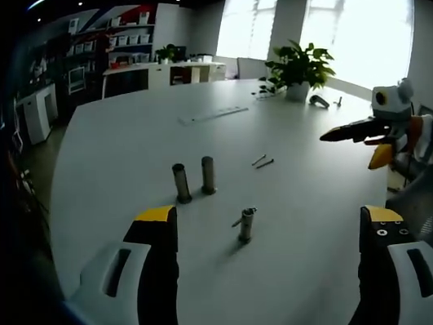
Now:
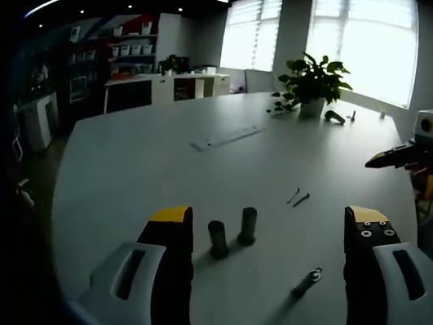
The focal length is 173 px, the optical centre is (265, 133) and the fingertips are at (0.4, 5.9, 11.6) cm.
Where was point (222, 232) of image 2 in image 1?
[183, 174]
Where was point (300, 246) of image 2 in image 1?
[255, 199]
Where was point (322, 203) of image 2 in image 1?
[285, 168]
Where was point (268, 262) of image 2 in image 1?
[224, 210]
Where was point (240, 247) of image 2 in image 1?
[202, 196]
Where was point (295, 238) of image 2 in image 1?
[252, 193]
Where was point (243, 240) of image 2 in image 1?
[205, 190]
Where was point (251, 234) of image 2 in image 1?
[211, 184]
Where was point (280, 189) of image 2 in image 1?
[249, 154]
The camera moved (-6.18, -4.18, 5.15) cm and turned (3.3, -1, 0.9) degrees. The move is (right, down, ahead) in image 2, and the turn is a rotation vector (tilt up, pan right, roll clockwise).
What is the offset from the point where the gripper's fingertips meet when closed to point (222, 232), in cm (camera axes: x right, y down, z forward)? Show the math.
Same point in image 1: (183, 174)
Lens distortion: too large to triangulate
Depth ≈ 16.8 cm
Right of the camera ≈ -4.8 cm
Down from the camera ≈ 11.2 cm
From the fingertips = (right, down, depth) − fingertips = (-4.8, 11.2, 16.8) − (0.4, 5.9, 11.6) = (-5.2, 5.3, 5.2) cm
Is that point where the fingertips would close? no
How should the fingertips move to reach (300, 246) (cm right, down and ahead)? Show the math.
Same point in image 1: (255, 199)
Lens distortion: too large to triangulate
Depth ≈ 21.9 cm
Right of the camera ≈ 5.3 cm
Down from the camera ≈ 17.2 cm
From the fingertips = (right, down, depth) − fingertips = (5.3, 17.2, 21.9) − (0.4, 5.9, 11.6) = (4.9, 11.3, 10.3) cm
Is that point where the fingertips would close? no
